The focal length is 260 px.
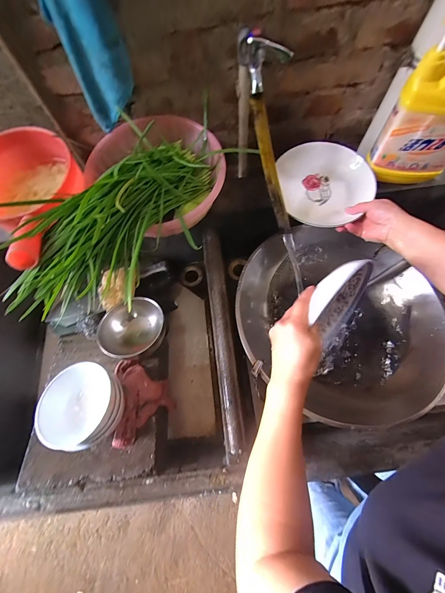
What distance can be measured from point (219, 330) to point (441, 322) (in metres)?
0.460

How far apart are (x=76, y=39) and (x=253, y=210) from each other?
384mm

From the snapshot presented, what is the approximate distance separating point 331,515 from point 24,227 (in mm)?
743

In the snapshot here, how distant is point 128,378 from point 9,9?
0.583 meters

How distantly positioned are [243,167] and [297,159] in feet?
0.554

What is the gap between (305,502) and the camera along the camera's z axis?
0.899 ft

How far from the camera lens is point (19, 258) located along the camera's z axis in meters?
0.370

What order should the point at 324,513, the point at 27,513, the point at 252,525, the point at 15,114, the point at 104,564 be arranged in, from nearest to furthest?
the point at 252,525, the point at 27,513, the point at 324,513, the point at 15,114, the point at 104,564

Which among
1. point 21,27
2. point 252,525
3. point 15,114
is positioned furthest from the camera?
point 15,114

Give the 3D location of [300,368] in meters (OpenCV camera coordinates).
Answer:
(0.096, 0.089, 0.324)

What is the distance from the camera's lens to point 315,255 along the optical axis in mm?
617

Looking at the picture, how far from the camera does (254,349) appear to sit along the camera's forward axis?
2.188 feet

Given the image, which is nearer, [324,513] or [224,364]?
[224,364]

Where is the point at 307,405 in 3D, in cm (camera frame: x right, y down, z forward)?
(14.4, 18.5, 44.0)

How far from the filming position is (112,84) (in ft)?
1.459

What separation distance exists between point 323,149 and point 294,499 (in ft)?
1.944

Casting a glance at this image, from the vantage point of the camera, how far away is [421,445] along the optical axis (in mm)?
383

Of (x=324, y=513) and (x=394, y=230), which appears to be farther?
(x=324, y=513)

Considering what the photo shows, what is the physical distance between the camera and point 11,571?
3.104 ft

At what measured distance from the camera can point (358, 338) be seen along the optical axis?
0.553 m

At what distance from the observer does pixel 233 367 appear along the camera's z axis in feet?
1.461

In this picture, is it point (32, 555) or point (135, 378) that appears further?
point (32, 555)

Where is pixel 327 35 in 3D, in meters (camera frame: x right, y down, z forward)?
(0.193, -0.479, 0.480)
